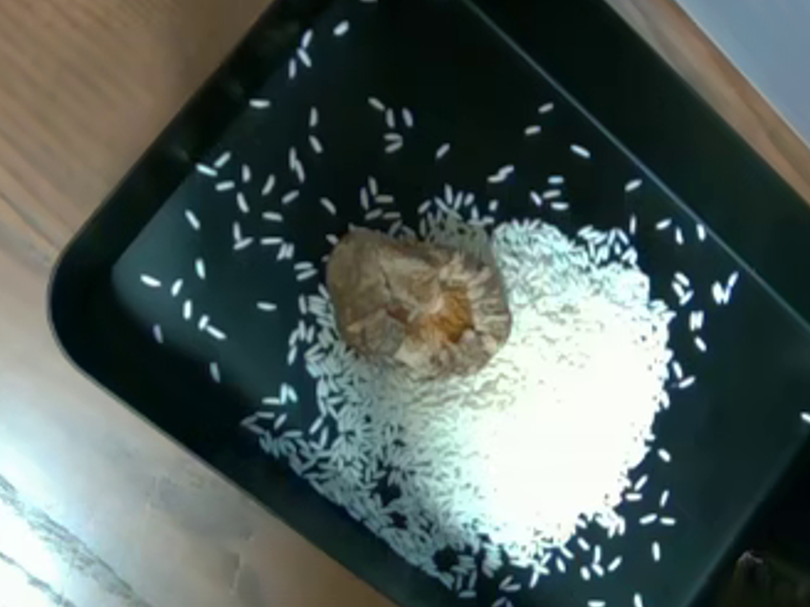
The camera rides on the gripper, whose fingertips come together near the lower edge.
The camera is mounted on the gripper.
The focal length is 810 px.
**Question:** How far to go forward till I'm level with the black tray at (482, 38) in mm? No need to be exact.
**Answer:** 227

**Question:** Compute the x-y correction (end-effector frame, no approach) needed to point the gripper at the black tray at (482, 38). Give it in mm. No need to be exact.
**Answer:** right by 49, then up by 35

